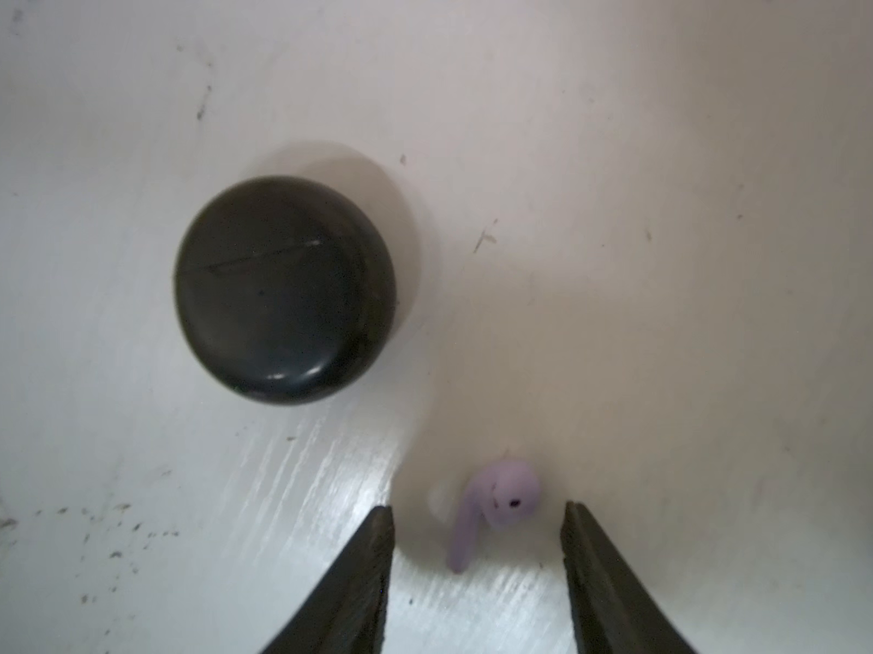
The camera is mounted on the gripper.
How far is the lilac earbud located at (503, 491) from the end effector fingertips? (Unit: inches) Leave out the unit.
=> 0.4
